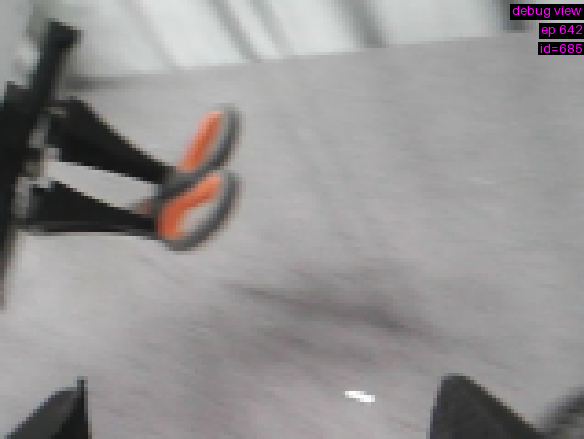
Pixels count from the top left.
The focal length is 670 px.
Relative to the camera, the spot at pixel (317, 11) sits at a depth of 747 mm.
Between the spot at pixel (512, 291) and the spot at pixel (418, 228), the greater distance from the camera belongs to the spot at pixel (418, 228).
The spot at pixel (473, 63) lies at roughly 626 mm from the camera.
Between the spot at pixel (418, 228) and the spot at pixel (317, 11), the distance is 354 mm.
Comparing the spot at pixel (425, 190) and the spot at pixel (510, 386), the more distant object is the spot at pixel (425, 190).
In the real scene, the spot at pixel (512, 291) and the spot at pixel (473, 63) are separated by 288 mm, point to point.
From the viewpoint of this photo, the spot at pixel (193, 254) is 596 mm away.
